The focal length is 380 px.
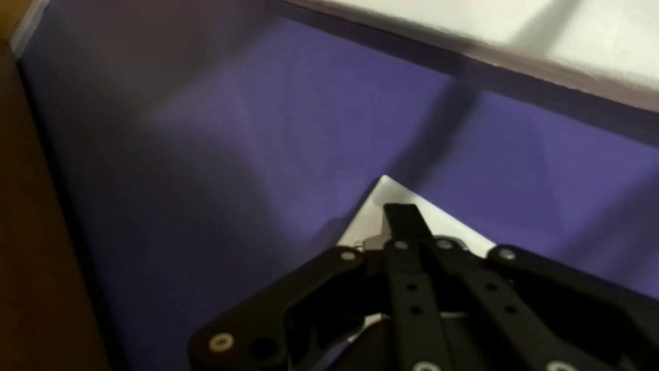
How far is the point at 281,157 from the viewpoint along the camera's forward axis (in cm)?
25.2

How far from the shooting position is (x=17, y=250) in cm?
32.0

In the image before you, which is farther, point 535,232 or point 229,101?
point 229,101

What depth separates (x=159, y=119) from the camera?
1.207ft

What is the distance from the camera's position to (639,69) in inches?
5.53

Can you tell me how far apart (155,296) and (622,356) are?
0.29m

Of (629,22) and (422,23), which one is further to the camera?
(422,23)

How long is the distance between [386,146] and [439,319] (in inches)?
5.15

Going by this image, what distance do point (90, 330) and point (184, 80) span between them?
9.01 inches

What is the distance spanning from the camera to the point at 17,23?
2.879ft

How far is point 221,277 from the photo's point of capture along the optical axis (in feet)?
0.83

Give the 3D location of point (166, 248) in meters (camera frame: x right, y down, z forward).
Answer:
(-0.132, 0.048, 0.302)

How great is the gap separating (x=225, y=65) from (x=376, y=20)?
0.493 feet

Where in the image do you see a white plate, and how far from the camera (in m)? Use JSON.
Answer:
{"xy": [437, 222], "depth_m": 0.175}

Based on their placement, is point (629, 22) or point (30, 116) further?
point (30, 116)

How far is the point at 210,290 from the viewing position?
257 mm

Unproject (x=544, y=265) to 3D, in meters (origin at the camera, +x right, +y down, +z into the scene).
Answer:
(0.064, 0.024, 0.114)

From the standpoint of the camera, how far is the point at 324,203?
22.0cm
